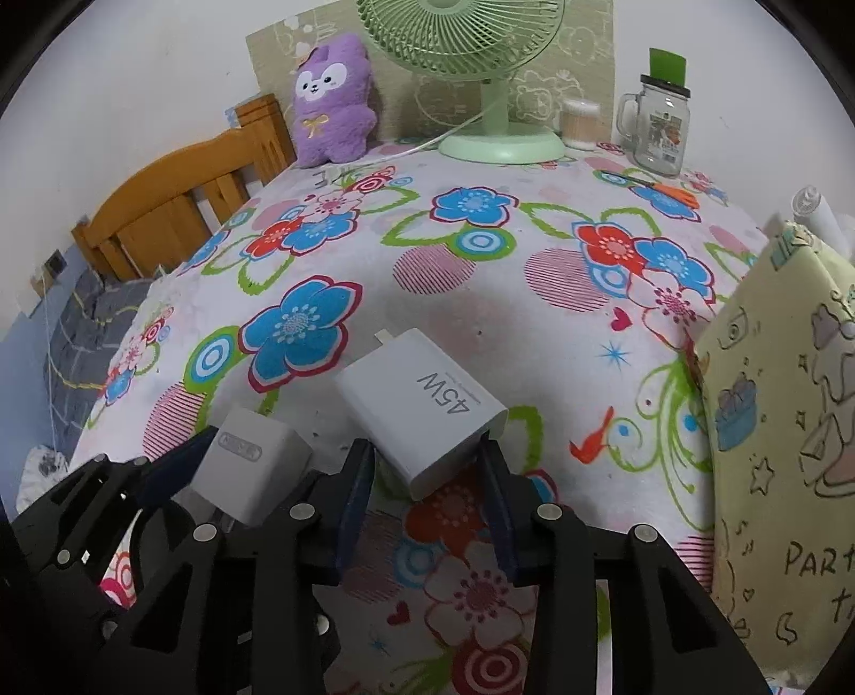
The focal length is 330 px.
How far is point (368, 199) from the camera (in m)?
0.293
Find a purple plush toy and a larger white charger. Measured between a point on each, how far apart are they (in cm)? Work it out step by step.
Purple plush toy: at (334, 124), depth ≈ 35.3 cm
Larger white charger: at (422, 411), depth ≈ 11.4 cm
Gap across the image ≈ 37.2 cm
Depth gap = 35.3 - 11.4 = 23.9 cm
Total distance = sqrt(gap across the image^2 + depth gap^2) = sqrt(37.2^2 + 23.9^2) = 44.2 cm
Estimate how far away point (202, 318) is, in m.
0.219
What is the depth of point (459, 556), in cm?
10.7
